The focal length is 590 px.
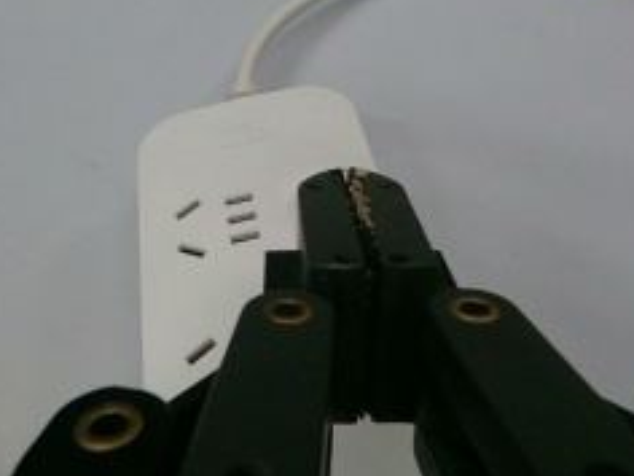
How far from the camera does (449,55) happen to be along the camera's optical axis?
0.767ft

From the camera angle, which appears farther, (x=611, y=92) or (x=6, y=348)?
(x=611, y=92)

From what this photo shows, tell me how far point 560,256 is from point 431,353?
0.12 metres

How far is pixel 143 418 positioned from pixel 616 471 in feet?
0.14

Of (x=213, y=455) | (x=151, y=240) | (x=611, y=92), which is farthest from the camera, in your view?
(x=611, y=92)

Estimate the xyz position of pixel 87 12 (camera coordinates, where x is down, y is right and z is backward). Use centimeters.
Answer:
(-11.3, -11.5, -28.2)

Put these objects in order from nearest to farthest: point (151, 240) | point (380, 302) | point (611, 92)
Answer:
point (380, 302) → point (151, 240) → point (611, 92)

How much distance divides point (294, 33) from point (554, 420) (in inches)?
8.85

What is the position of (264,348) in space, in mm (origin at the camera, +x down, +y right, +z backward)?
(13, -6, -67)

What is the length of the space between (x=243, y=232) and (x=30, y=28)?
0.667 ft

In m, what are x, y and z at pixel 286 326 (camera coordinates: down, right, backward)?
(0.011, -0.004, -0.071)

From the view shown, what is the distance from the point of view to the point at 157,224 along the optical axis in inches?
6.22

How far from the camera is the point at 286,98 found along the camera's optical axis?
0.596ft

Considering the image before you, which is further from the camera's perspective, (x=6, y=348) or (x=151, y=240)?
(x=6, y=348)

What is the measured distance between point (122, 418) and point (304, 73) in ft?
0.65

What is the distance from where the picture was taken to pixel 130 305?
181mm

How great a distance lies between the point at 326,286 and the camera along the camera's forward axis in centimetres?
8.0

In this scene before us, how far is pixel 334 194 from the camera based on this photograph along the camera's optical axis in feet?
0.33

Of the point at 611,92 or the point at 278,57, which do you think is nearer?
the point at 611,92

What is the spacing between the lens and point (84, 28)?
10.78 inches

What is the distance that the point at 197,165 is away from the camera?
169 millimetres

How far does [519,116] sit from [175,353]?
0.484 feet

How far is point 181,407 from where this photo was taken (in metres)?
0.07
